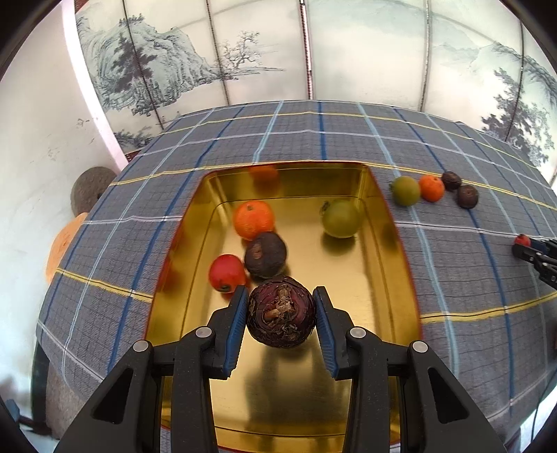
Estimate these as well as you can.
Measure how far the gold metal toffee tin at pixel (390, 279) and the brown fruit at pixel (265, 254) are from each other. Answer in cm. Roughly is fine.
around 10cm
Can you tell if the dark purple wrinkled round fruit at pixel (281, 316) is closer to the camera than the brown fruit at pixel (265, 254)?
yes
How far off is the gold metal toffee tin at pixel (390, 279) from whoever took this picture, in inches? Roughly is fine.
around 6in
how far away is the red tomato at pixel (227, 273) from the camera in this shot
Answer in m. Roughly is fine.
around 0.16m
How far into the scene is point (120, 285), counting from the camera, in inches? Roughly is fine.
around 8in
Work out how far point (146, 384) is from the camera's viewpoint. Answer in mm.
around 46mm
